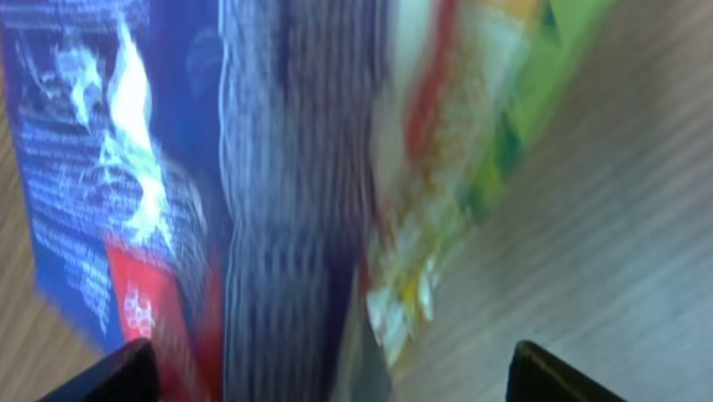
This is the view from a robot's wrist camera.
As for the surface at [443, 122] and the surface at [550, 215], the farther away is the surface at [550, 215].
The distance from the camera to the surface at [582, 123] is 15 cm.
Between the surface at [573, 230] and the surface at [443, 155], the one that comes first in depth is the surface at [443, 155].
Checking the surface at [583, 234] against the surface at [519, 6], the one with less depth is the surface at [519, 6].
